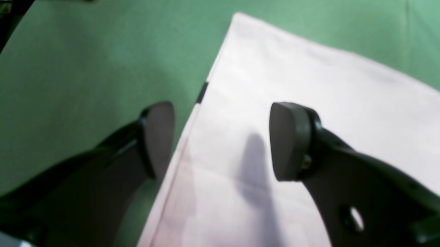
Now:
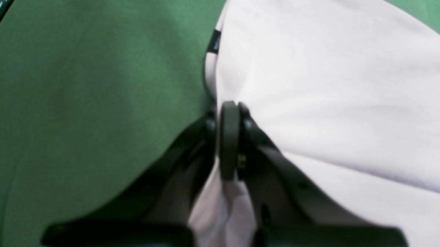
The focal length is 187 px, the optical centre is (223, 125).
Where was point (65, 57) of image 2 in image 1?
[63, 104]
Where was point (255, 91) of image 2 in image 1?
[233, 140]
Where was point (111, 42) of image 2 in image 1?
[106, 91]
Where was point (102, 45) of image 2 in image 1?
[98, 94]
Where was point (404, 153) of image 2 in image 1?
hidden
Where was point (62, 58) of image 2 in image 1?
[60, 105]
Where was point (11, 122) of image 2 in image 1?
[12, 164]
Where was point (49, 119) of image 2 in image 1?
[47, 163]
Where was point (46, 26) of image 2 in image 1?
[47, 73]
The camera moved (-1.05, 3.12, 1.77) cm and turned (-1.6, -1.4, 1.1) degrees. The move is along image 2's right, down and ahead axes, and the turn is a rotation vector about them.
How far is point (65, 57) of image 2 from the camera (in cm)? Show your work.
Match in image 1: (63, 104)
Lens distortion: small
Corrected for the turn = (63, 104) rotated by (1.6, 1.4, -1.1) degrees = (70, 102)
Disparity in y = 102 - 57 = 45 px
Pixels from centre = 102 - 125 = -23 px
Depth = (focal length * move down - pixels from centre * move ahead) / disparity = (187 * 3.12 - (-23) * 1.77) / 45 = (583.44 - (-40.71)) / 45 = 624.15 / 45 = 13.9 cm
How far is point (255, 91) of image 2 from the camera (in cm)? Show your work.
Match in image 1: (233, 140)
Lens distortion: small
Corrected for the turn = (233, 140) rotated by (1.6, 1.4, -1.1) degrees = (238, 135)
Disparity in y = 135 - 91 = 44 px
Pixels from centre = 135 - 125 = 10 px
Depth = (focal length * move down - pixels from centre * move ahead) / disparity = (187 * 3.12 - 10 * 1.77) / 44 = (583.44 - 17.7) / 44 = 565.74 / 44 = 12.9 cm
